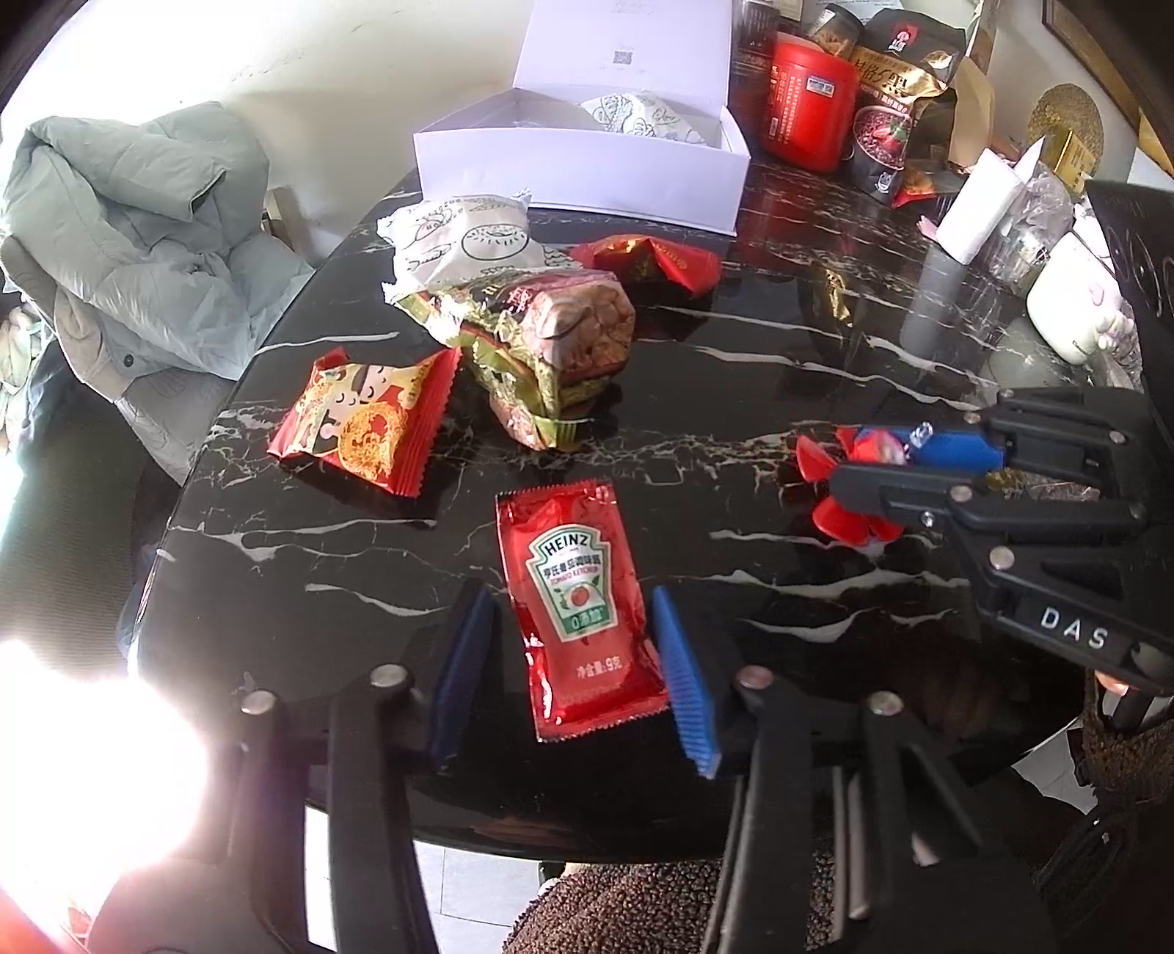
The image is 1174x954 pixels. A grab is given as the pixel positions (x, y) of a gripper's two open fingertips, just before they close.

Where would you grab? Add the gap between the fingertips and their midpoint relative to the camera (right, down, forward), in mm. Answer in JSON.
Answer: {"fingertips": [[403, 363], [586, 476]], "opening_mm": 84, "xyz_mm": [-30, -19, 145]}

